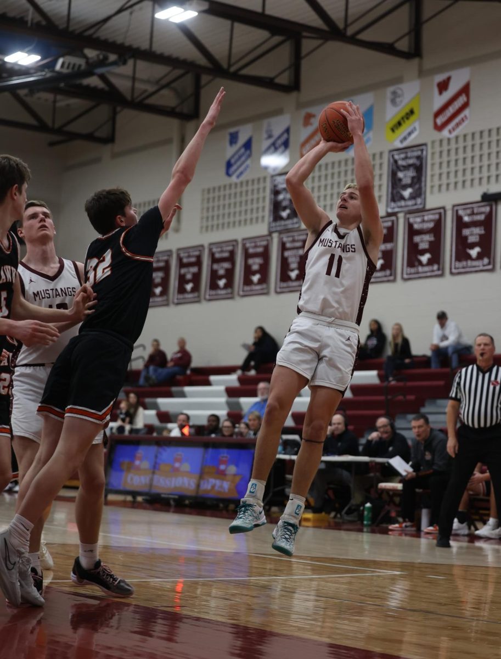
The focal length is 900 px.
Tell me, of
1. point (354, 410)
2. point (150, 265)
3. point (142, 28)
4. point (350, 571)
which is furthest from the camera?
point (142, 28)

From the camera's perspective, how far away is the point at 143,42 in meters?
20.6

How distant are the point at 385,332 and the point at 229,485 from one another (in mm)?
6624

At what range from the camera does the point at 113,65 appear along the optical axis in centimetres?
1769

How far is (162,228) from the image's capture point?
4.53 metres

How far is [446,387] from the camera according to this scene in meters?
15.5

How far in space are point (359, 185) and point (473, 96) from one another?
13.1 m

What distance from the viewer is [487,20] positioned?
17109 millimetres

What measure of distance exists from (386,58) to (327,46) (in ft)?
6.10

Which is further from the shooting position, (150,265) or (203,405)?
(203,405)

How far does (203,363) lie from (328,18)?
8497 millimetres

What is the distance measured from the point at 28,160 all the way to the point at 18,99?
7.88ft

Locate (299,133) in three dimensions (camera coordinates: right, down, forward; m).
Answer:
(1.09, -4.39, 20.22)

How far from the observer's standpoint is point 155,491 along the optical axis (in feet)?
44.4

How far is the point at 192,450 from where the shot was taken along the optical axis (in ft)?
43.5

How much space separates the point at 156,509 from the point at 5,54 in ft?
36.3

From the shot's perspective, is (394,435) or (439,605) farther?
(394,435)

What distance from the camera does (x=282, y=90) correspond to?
67.1ft

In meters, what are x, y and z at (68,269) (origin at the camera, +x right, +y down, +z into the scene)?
(-1.08, -0.36, 5.34)

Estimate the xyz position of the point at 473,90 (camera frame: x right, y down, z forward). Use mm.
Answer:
(4253, -4541, 17203)

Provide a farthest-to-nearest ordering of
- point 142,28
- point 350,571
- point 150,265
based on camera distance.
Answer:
point 142,28, point 350,571, point 150,265

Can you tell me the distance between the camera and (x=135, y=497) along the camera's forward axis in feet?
48.0
